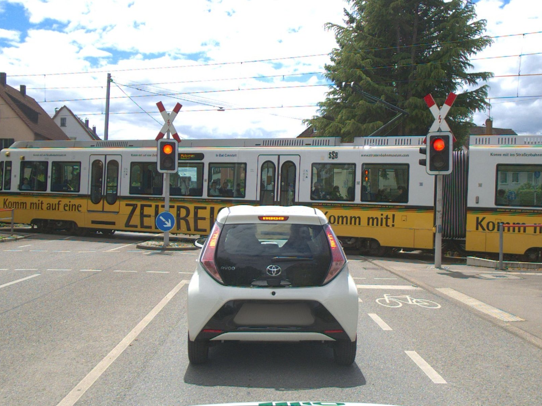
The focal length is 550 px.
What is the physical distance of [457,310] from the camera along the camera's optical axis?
8.05 metres

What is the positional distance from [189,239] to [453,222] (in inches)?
416

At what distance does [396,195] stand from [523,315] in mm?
9650

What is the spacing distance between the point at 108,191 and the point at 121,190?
514mm

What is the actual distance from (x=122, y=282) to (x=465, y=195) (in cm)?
1059

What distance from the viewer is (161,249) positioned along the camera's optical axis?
1661cm

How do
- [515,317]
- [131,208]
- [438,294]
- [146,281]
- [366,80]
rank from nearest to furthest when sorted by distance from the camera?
[515,317]
[438,294]
[146,281]
[131,208]
[366,80]

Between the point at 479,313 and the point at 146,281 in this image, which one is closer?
the point at 479,313

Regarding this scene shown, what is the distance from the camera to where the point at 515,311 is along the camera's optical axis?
7863 mm

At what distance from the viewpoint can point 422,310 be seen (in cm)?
797

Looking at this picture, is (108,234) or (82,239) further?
(108,234)

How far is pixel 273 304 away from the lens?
4.81m

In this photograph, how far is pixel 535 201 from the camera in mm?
15475

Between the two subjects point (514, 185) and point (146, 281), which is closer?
point (146, 281)

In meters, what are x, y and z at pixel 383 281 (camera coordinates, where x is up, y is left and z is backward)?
(-1.53, -2.31, -11.17)

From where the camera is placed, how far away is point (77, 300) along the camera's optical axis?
8.25m

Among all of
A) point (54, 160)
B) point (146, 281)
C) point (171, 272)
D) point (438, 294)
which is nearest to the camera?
point (438, 294)

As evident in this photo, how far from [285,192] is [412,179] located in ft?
13.8

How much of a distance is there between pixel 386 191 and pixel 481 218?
2.93 metres

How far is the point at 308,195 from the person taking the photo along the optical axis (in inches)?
717

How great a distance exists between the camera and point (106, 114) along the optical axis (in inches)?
1570

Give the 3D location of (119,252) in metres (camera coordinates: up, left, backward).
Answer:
(-1.36, 4.33, -15.64)

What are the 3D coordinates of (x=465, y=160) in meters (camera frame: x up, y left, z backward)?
(1.22, -5.82, -16.34)
